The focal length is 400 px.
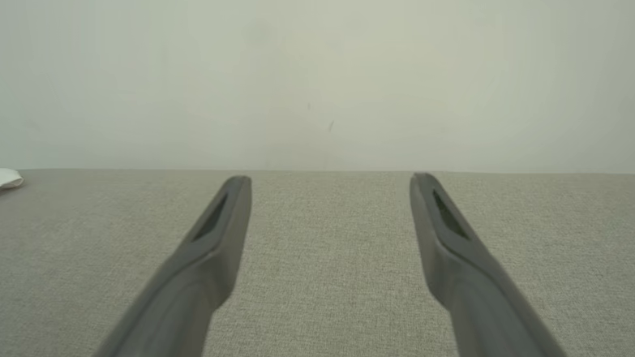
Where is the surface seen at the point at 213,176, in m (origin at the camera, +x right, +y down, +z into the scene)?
(-0.129, -0.003, 0.510)

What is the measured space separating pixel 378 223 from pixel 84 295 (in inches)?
9.73

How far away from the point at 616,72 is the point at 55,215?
2.395 ft

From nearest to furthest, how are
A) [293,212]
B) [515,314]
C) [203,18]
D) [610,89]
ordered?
[515,314], [293,212], [610,89], [203,18]

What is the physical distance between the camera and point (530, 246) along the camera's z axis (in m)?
0.317

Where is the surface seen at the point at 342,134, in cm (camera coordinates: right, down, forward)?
(4.3, -7.3, 65.1)

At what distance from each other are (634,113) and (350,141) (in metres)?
0.421

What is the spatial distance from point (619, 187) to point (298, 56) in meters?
0.458

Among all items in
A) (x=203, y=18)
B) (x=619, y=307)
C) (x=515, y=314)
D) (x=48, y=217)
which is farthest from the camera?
(x=203, y=18)

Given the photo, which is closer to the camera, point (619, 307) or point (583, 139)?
point (619, 307)

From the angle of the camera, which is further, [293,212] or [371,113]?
[371,113]

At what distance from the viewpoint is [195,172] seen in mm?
530

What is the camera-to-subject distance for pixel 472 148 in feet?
2.004

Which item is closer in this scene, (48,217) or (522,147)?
(48,217)

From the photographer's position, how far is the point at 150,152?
747 millimetres

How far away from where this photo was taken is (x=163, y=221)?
40.7cm

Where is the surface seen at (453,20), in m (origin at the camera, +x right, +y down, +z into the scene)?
(0.193, -0.223, 0.544)

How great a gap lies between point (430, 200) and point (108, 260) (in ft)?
1.108

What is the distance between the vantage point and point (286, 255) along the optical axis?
338mm

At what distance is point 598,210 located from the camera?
0.358 meters

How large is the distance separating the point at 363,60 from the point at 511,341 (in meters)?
0.569

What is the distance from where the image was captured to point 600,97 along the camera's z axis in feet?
1.766

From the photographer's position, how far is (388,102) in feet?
2.008
